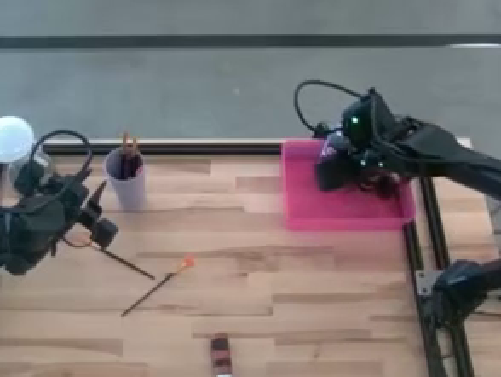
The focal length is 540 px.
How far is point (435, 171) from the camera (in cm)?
78.8
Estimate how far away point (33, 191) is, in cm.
89.3
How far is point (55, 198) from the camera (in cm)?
83.0
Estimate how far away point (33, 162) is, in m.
0.877
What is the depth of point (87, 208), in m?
0.883
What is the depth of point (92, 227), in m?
0.873
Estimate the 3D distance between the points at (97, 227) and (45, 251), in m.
0.091
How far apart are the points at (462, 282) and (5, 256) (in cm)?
71.8
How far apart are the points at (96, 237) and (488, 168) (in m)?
0.584
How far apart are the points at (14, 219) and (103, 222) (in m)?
0.163
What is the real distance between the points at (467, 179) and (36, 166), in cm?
64.4
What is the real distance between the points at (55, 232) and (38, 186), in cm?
7.6
